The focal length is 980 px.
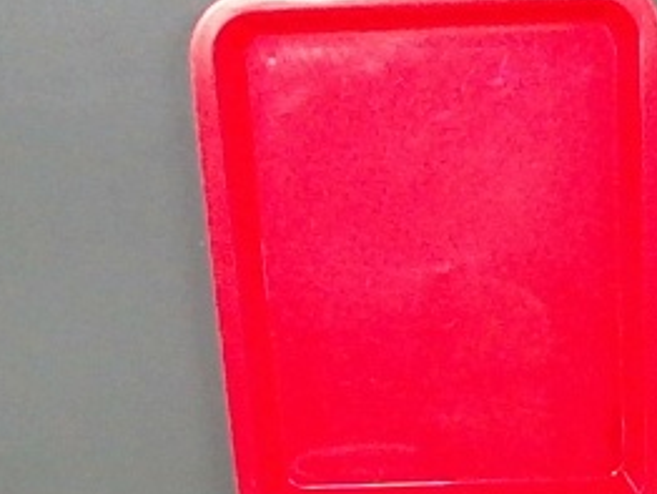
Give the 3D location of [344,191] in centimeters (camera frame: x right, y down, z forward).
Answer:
(1.1, -3.3, 59.3)

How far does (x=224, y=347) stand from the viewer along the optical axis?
60.1 cm

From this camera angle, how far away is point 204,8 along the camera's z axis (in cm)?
58.7

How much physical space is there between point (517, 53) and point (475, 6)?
0.04 m

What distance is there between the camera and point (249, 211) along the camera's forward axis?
59.8cm

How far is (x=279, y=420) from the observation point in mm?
627

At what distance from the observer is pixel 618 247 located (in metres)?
0.57

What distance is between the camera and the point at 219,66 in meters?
0.57

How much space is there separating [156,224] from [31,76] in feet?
0.36

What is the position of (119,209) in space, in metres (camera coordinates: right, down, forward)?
(-0.123, -0.022, 0.620)

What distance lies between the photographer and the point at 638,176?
54.4 centimetres

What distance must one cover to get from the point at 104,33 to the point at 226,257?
0.485 ft

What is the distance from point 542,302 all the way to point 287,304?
15.7 centimetres

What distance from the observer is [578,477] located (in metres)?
0.60

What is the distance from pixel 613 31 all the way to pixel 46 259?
368 millimetres

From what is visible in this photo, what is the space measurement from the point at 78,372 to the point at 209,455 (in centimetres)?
9.6

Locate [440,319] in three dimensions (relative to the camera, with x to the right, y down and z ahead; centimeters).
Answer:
(7.0, 4.5, 59.9)

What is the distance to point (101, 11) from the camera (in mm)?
598
